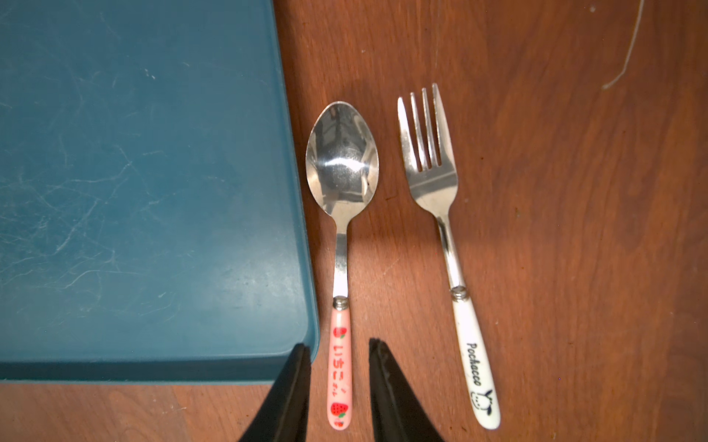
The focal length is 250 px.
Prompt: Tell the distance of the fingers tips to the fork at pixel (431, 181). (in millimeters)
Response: Around 83 mm, I'd say.

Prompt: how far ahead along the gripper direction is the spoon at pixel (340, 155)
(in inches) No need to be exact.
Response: Approx. 2 in.

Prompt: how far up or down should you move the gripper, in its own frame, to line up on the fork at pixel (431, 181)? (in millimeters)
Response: It's 49 mm up.

